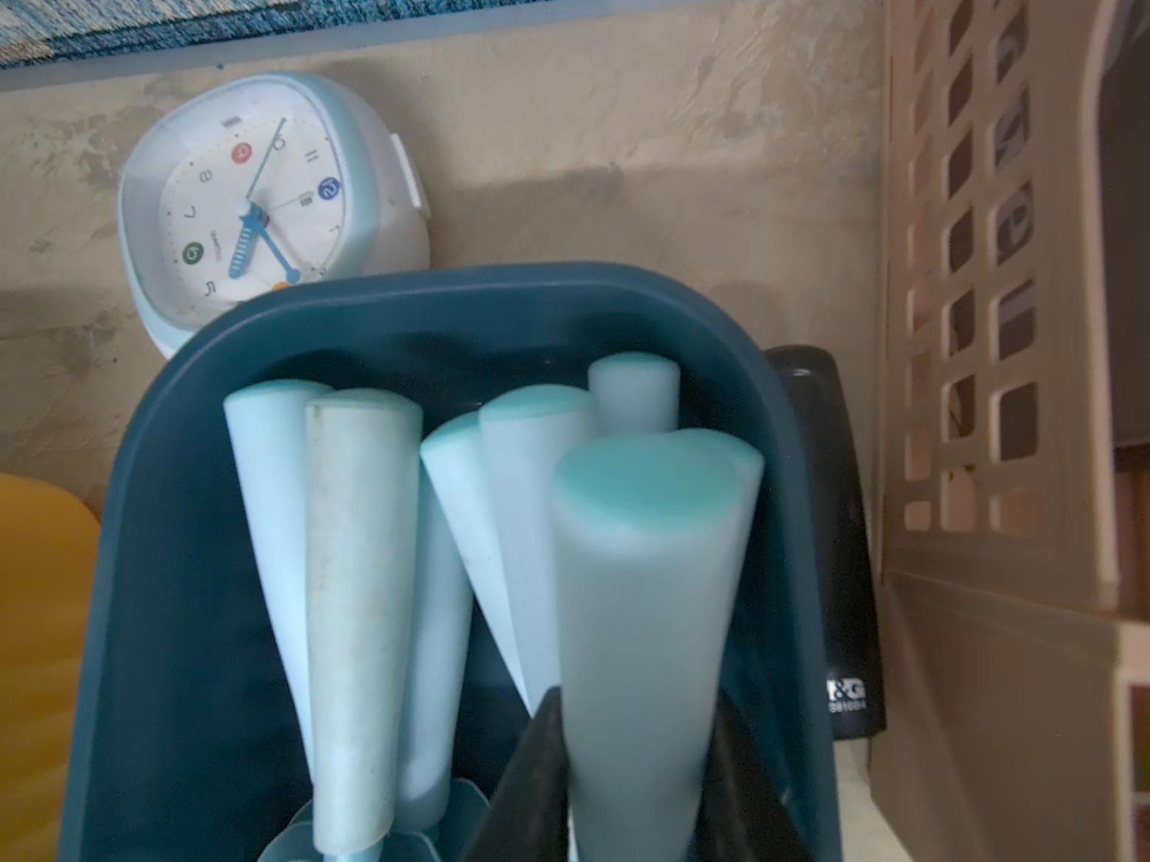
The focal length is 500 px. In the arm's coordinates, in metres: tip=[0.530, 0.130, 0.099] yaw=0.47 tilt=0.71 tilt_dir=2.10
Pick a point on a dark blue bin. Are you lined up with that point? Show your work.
Dark blue bin: pixel (186, 786)
Going straight down, the gripper lands at: (645, 663)
Offset right in the image ~ -0.120 m
Offset up in the image ~ -0.024 m
Image right, in the arm's axes = (cos(yaw), sin(yaw)) = (cos(0.47), sin(0.47)) = (0.892, 0.453)
Image up, in the arm's axes = (-sin(yaw), cos(yaw)) = (-0.453, 0.892)
Move = offset right * image right + offset up * image up = -0.120 * (0.892, 0.453) + (-0.024) * (-0.453, 0.892) = (-0.096, -0.076) m
New position = tip + move = (0.530, 0.130) + (-0.096, -0.076) = (0.434, 0.054) m
Length of the move = sqrt((-0.096)**2 + (-0.076)**2) = 0.122 m
Lined up (within 0.02 m)? 0.122 >= 0.02, so no
